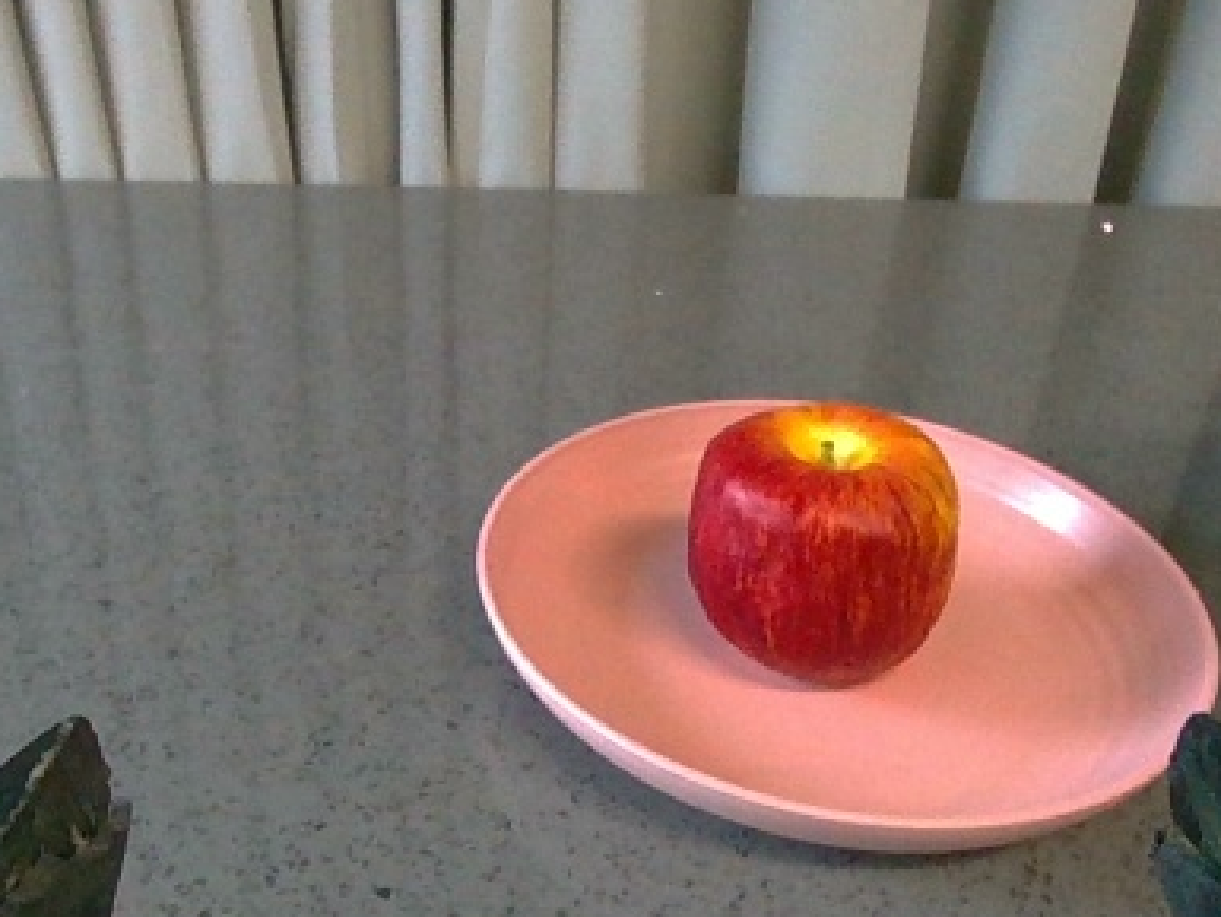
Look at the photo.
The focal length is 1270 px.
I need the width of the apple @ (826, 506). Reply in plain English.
Probably around 66 mm.
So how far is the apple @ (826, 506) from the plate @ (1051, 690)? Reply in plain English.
Around 92 mm.
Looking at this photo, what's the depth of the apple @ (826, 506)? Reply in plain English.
Somewhere near 303 mm.
